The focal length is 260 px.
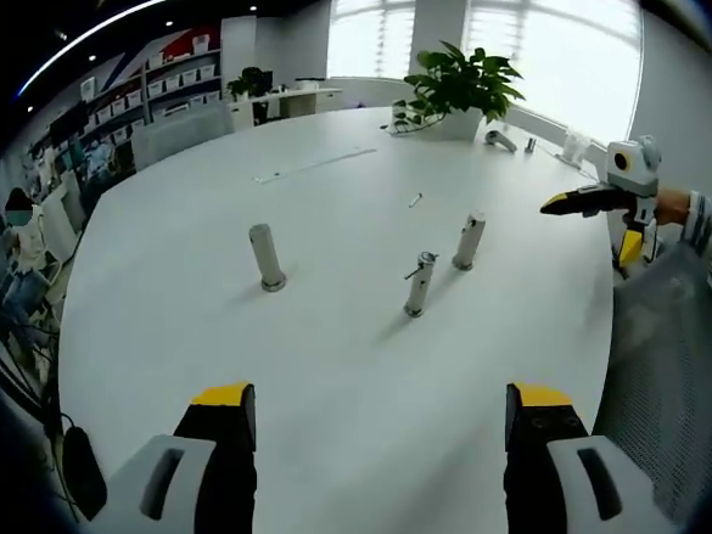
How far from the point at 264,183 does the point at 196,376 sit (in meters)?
0.36

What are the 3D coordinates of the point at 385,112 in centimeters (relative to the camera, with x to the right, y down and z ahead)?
(12.8, -75.5, 108.9)

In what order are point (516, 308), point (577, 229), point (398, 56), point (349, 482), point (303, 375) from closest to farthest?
point (349, 482), point (303, 375), point (516, 308), point (577, 229), point (398, 56)

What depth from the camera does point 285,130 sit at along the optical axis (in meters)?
0.76

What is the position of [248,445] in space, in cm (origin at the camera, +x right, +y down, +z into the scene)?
(-4.3, 6.7, 7.4)

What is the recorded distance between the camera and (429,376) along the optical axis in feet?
0.59

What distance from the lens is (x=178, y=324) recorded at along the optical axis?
209 millimetres

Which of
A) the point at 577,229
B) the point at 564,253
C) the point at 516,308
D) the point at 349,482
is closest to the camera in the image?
the point at 349,482

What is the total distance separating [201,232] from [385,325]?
288 millimetres

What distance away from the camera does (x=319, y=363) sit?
0.626 ft

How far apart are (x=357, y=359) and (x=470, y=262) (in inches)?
6.50

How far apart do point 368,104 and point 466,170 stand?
3.15 meters

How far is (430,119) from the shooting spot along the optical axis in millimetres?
743

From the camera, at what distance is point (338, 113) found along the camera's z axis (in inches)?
40.27

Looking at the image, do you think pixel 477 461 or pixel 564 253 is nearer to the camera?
pixel 477 461

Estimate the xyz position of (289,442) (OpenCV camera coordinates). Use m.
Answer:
(-0.049, 0.119, 0.143)

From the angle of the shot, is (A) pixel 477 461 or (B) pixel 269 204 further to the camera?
(B) pixel 269 204

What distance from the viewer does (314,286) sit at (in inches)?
9.89

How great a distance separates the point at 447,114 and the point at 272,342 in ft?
2.81

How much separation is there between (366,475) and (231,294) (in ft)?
0.67

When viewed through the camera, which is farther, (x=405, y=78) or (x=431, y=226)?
(x=405, y=78)

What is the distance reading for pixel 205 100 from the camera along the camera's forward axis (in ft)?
10.44

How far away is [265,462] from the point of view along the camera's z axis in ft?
0.42
